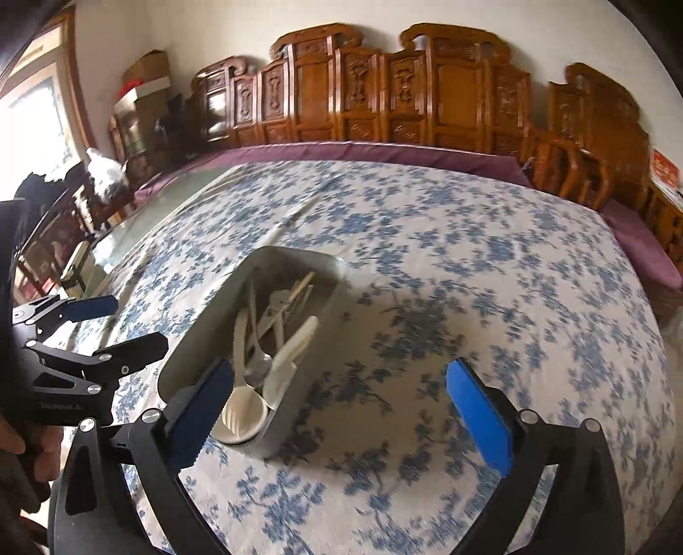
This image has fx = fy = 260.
[request] dist pixel (407, 206) to pixel (252, 393) (millimetres)? Just the number.
[reply] 380
[request] Distance from pixel (185, 150) to pixel (395, 274) (millimetres)? Just the number.
[reply] 1835
[request] From the camera's point of view, is pixel (160, 229) more than 1000 mm away? Yes or no?
[reply] No
[request] Farther one, pixel (407, 206) or pixel (252, 393)?
[reply] pixel (407, 206)
[request] Need to know if pixel (395, 274) is further from the camera than pixel (176, 99). Yes or no?
[reply] No
